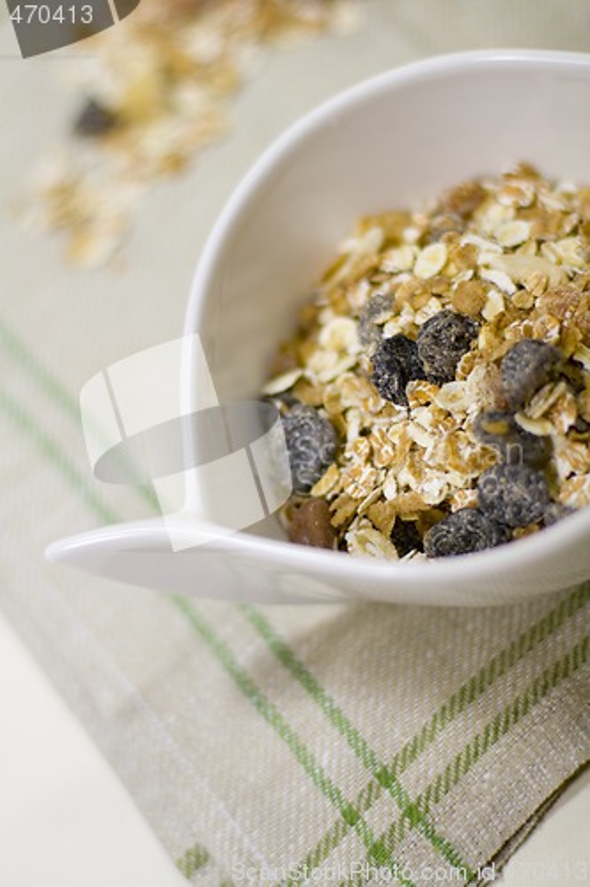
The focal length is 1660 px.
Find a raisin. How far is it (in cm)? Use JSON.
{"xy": [309, 446], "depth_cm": 23.9}
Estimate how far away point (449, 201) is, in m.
0.26
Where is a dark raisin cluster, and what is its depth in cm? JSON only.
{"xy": [419, 353], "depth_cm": 23.1}
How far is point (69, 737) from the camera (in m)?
0.26
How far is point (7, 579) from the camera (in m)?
0.27
